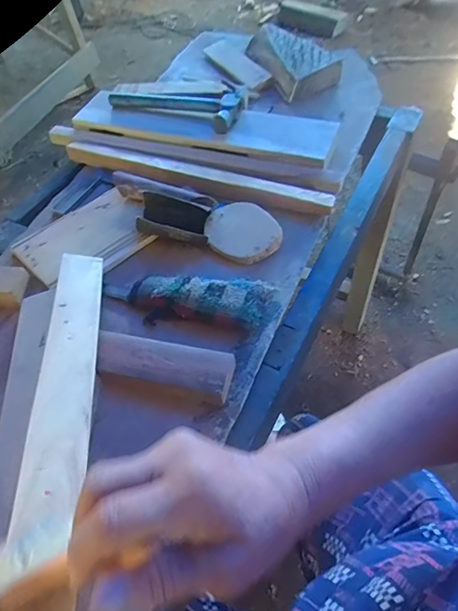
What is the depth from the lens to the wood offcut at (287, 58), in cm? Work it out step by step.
Opposite edges: (264, 24), (321, 91)
Physical size across the line of sight ≈ 17.5 cm
Size in the image = √((321 - 264)² + (91 - 24)²) = 88 px
Focal length ≈ 430 px
Depth = focal length · physical size / size in the image = 430 · 17.5 / 88 = 85.5 cm
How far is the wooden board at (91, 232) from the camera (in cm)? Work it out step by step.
Opposite edges: (28, 271), (142, 206)
Physical size across the line of sight ≈ 18.1 cm
Size in the image = √((142 - 28)² + (271 - 206)²) = 131 px
Depth = focal length · physical size / size in the image = 430 · 18.1 / 131 = 59.4 cm
